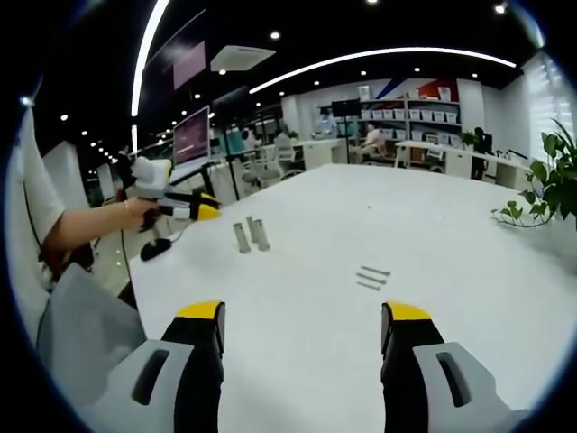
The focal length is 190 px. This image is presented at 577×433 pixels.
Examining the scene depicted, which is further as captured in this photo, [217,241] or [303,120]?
[303,120]

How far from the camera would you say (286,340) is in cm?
20.1

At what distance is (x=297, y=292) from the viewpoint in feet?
0.905

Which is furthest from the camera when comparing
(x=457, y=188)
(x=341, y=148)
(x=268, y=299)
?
(x=341, y=148)

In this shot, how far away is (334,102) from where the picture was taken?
134.94 inches

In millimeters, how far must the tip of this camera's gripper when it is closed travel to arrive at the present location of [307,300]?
144

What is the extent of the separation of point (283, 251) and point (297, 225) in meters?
0.107

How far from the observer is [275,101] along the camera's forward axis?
5.809m

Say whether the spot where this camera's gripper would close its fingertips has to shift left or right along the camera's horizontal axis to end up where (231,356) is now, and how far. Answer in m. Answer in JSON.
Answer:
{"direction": "left", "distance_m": 0.085}

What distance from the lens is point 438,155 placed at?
331.4cm

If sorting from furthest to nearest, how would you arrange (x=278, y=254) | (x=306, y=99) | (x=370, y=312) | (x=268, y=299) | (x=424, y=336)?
(x=306, y=99) → (x=278, y=254) → (x=268, y=299) → (x=370, y=312) → (x=424, y=336)

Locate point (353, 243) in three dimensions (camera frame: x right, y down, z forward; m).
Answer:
(0.113, 0.045, 0.372)

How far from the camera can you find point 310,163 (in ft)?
12.005

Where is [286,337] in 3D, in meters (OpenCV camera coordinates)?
(-0.014, 0.145, 0.205)

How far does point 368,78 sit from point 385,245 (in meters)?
6.035

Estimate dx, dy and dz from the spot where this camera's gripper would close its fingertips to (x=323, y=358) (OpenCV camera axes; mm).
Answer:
(25, 92, 47)

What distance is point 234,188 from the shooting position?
2.077 meters

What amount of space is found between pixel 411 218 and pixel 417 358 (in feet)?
1.402

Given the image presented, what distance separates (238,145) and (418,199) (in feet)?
5.983

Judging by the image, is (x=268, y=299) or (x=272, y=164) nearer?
(x=268, y=299)

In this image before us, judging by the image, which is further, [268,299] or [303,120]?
[303,120]

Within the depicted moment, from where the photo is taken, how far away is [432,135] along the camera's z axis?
352.6cm

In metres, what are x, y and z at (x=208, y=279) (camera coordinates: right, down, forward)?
(-0.169, 0.111, 0.324)

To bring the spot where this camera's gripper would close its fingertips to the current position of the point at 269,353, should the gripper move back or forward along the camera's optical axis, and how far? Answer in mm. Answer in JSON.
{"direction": "forward", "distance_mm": 60}

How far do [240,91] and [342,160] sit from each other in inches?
110.58

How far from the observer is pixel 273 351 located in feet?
0.616

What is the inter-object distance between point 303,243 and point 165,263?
34.4 cm
